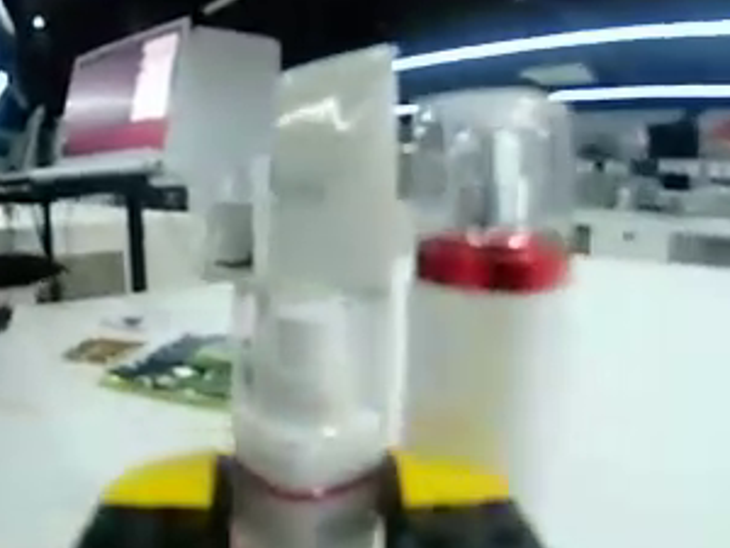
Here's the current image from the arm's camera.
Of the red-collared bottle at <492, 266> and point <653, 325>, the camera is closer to the red-collared bottle at <492, 266>.
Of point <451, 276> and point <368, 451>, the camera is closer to point <368, 451>.
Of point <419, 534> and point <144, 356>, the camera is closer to point <419, 534>.
